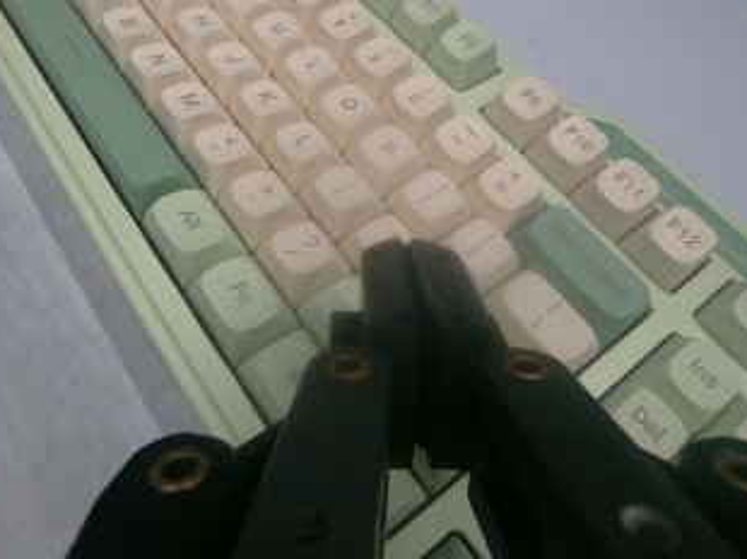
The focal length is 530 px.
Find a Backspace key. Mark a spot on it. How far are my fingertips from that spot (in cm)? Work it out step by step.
Where the fingertips would meet: pixel (404, 300), depth ≈ 11.2 cm
Backspace key: pixel (579, 275), depth ≈ 12.9 cm
Forward = object depth − fingertip depth = 12.9 − 11.2 = 1.7 cm
Right of the fingertips ≈ 4.5 cm
Down from the fingertips ≈ -0.5 cm
Total distance = √(forward² + right² + down²) = √(1.7² + 4.5² + (-0.5)²) = 4.8 cm
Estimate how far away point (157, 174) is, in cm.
13.2
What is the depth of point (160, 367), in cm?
13.6
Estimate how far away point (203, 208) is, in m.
0.129
